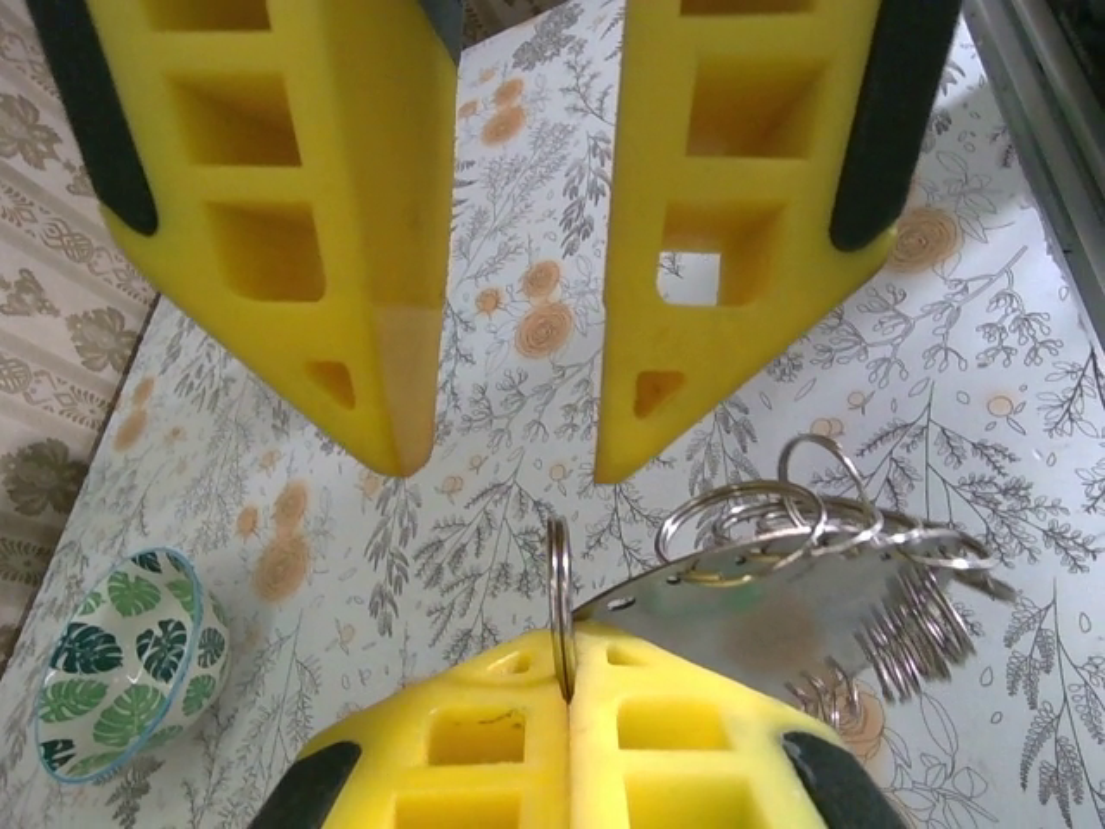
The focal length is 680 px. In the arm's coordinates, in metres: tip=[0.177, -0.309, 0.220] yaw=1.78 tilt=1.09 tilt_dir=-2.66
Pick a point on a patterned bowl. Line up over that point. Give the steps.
Patterned bowl: at (140, 664)
Going straight down, the gripper lands at: (826, 772)
Gap right in the picture ≈ -0.389 m
Gap up in the picture ≈ 0.074 m
Picture right, in the arm's axes = (cos(yaw), sin(yaw)) = (cos(1.78), sin(1.78)) = (-0.208, 0.978)
Picture up, in the arm's axes = (-sin(yaw), cos(yaw)) = (-0.978, -0.208)
Move = gap right × picture right + gap up × picture up = -0.389 × (-0.208, 0.978) + 0.074 × (-0.978, -0.208) = (0.009, -0.396) m
Goal = tip + move = (0.177, -0.309) + (0.009, -0.396) = (0.186, -0.705) m
Length of the move = √(0.009² + (-0.396)²) = 0.396 m
Lined up before moving (within 0.02 m)? 0.396 ≥ 0.02, so no
